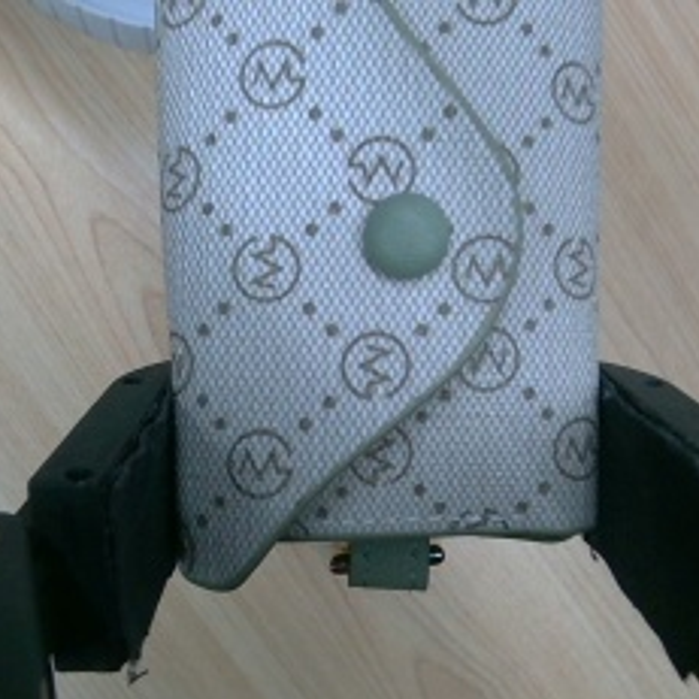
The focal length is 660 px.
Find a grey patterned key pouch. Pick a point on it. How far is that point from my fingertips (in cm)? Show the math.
Where the fingertips would meet: pixel (380, 401), depth ~ 11.2 cm
Grey patterned key pouch: pixel (379, 125), depth ~ 7.4 cm
Forward = object depth - fingertip depth = 7.4 - 11.2 = -3.8 cm
Right of the fingertips ~ -0.3 cm
Down from the fingertips ~ -3.3 cm
Total distance = sqrt(forward**2 + right**2 + down**2) = sqrt((-3.8)**2 + (-0.3)**2 + (-3.3)**2) = 5.0 cm
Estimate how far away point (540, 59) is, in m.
0.076
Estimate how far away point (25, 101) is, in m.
0.204
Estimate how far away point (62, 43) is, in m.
0.206
